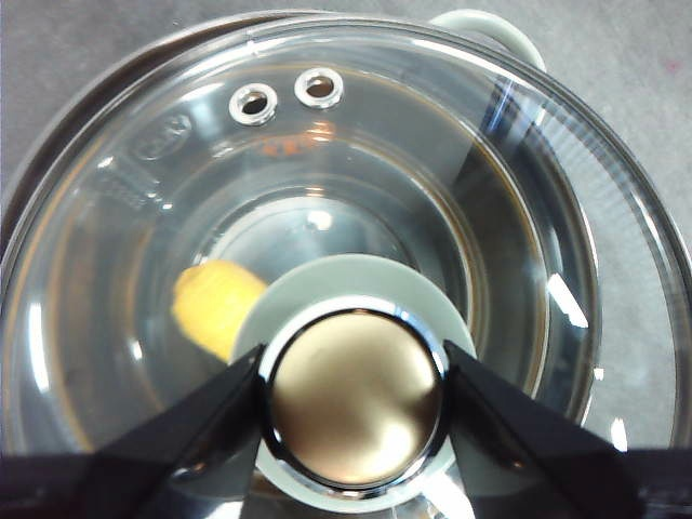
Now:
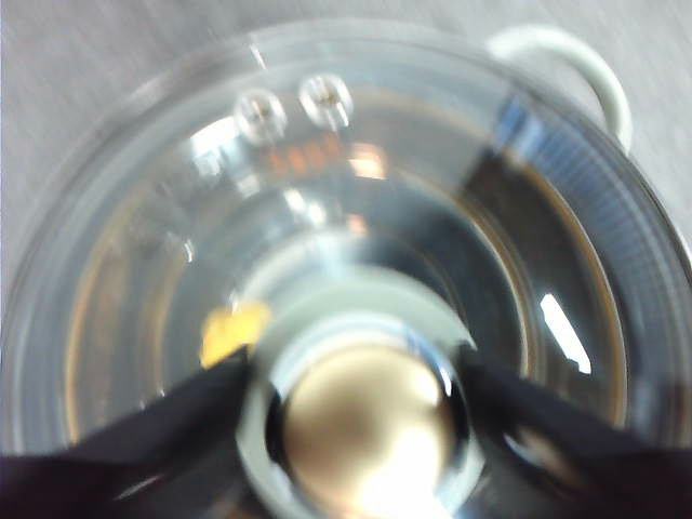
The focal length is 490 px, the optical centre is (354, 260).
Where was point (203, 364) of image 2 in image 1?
[179, 322]
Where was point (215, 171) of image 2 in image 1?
[185, 138]
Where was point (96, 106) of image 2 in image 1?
[67, 93]
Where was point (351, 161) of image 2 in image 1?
[310, 129]
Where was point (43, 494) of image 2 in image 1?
on the gripper
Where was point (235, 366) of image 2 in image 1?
on the gripper
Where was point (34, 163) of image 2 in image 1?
[6, 149]
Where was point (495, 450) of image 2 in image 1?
on the gripper
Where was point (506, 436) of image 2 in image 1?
on the gripper
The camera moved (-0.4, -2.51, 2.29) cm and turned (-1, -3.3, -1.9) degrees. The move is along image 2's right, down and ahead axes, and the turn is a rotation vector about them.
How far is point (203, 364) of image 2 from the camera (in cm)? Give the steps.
Match in image 1: (179, 322)
Lens distortion: small
With the camera's turn undone = (179, 322) rotated by (1, 3.3, 1.9) degrees = (209, 307)
Parallax in y = 307 - 364 = -57 px
Pixels from centre = 307 - 260 = 47 px
Depth = (focal length * move down - pixels from centre * move ahead) / parallax = (490 * (-2.51) - 47 * 2.29) / (-57) = (-1229.9 - 107.63) / (-57) = -1337.53 / (-57) = 23.5 cm
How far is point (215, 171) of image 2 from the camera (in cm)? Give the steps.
Match in image 1: (185, 138)
Lens distortion: small
With the camera's turn undone = (185, 138) rotated by (1, 3.3, 1.9) degrees = (219, 126)
Parallax in y = 126 - 171 = -45 px
Pixels from centre = 126 - 260 = -134 px
Depth = (focal length * move down - pixels from centre * move ahead) / parallax = (490 * (-2.51) - (-134) * 2.29) / (-45) = (-1229.9 - (-306.86)) / (-45) = -923.04 / (-45) = 20.5 cm
